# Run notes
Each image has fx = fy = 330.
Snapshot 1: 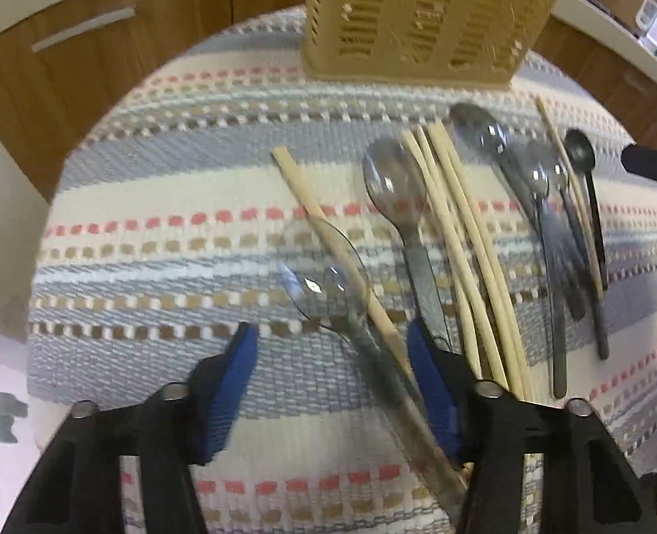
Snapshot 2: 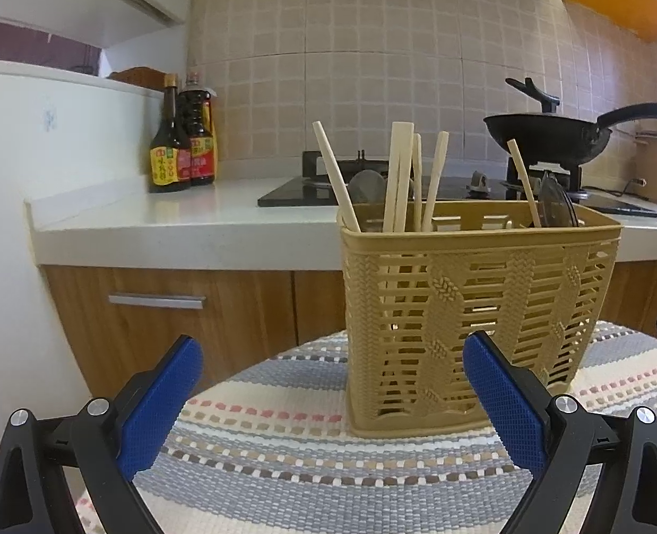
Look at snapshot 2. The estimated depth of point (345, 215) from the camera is 15.8 cm.
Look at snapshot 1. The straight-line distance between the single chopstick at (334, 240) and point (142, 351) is 10.2 cm.
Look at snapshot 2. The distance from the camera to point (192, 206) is 42.9 cm.
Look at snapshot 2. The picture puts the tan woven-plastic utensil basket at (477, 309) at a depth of 15.9 cm.
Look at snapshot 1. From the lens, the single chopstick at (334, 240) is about 15.2 cm away.
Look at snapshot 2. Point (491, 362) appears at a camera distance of 8.4 cm.
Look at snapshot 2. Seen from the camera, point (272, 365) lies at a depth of 27.9 cm.
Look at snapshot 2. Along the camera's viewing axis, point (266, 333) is 36.9 cm out.
